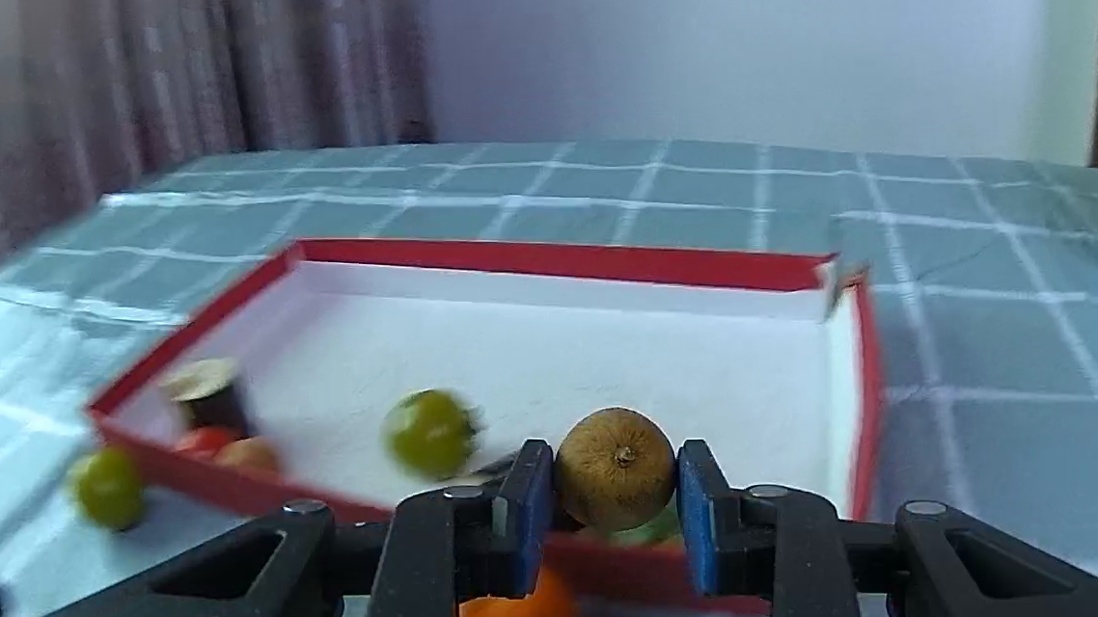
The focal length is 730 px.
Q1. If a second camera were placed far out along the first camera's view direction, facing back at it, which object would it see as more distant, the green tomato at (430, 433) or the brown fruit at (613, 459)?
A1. The brown fruit

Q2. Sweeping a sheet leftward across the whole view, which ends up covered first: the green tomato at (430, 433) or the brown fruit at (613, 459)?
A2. The brown fruit

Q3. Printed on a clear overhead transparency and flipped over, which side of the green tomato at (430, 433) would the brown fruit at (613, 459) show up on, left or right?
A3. Left

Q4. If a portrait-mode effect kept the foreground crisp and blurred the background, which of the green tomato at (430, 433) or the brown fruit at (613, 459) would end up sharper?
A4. The brown fruit

